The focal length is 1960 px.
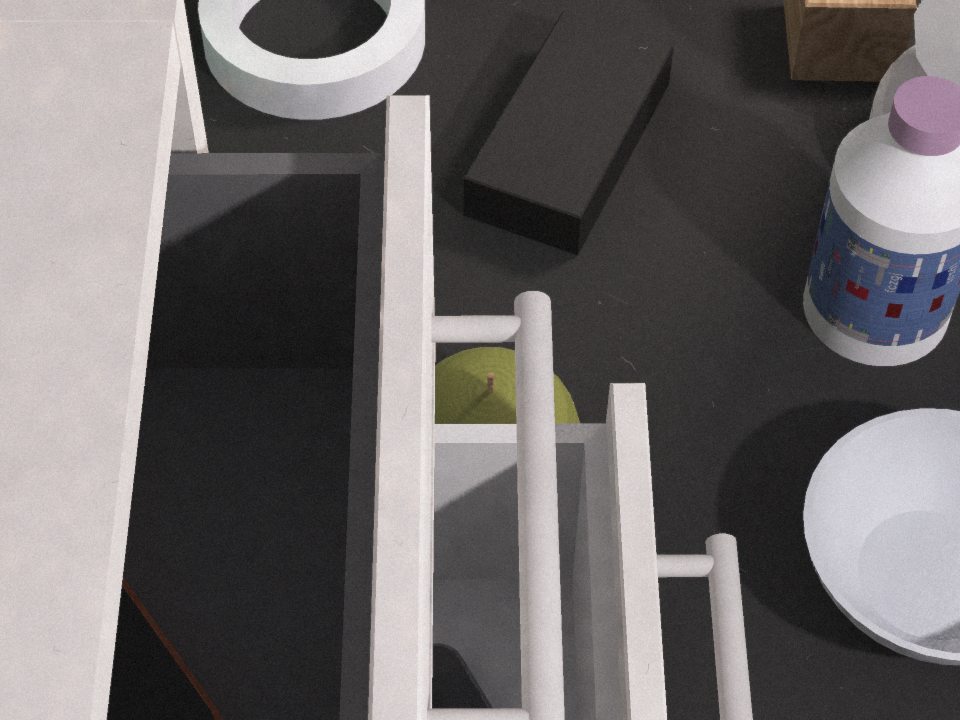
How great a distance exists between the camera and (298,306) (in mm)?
615

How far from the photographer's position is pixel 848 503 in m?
0.786

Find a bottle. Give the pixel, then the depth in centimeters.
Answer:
(891, 231), 77.3 centimeters

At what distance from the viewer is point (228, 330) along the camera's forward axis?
626 mm

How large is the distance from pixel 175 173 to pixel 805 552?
342 millimetres

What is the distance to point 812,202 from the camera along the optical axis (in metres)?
0.897

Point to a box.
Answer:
(568, 132)

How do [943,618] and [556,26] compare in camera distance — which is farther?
[556,26]

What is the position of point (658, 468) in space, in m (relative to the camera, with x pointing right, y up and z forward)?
(0.074, -0.045, 0.814)

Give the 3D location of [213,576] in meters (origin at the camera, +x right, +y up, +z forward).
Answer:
(-0.081, -0.066, 0.598)

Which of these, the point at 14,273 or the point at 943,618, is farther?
the point at 943,618

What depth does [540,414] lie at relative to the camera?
555 millimetres

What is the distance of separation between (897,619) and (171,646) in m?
0.319

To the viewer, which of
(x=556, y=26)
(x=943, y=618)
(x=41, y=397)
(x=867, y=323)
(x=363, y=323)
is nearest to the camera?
(x=41, y=397)

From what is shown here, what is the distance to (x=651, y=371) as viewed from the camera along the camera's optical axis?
842 mm

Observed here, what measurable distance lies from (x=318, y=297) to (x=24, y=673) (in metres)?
0.211

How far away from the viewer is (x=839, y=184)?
30.86 inches

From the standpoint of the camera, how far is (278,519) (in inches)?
24.01

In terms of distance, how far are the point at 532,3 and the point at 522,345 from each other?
43.5cm
